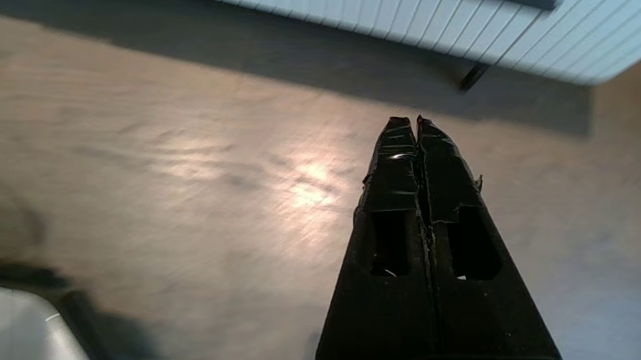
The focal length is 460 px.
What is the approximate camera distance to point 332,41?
27.56 inches

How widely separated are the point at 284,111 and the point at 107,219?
27.4cm

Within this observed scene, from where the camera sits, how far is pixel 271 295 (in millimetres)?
617

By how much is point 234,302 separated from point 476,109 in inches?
17.66

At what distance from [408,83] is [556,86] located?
0.248 m

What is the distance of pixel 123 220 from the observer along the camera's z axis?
24.86 inches

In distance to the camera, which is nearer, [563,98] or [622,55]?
[622,55]

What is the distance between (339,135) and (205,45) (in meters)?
0.241

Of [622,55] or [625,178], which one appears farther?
[625,178]

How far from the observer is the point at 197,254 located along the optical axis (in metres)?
0.626

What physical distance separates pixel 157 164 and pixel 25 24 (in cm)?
28.2

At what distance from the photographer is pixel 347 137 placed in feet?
2.188

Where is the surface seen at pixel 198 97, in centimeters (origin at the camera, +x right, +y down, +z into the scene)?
(-17.3, -11.9, 67.2)

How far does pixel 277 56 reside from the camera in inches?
27.21

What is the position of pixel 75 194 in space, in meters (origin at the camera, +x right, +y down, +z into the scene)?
(-0.319, 0.018, 0.636)

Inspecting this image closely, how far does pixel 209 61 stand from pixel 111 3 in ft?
0.557

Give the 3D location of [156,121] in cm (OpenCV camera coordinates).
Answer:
(-22.7, -8.3, 66.2)

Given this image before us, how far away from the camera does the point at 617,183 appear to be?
26.34 inches

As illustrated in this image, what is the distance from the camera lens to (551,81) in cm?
69.8

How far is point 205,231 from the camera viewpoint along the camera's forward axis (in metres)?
0.633
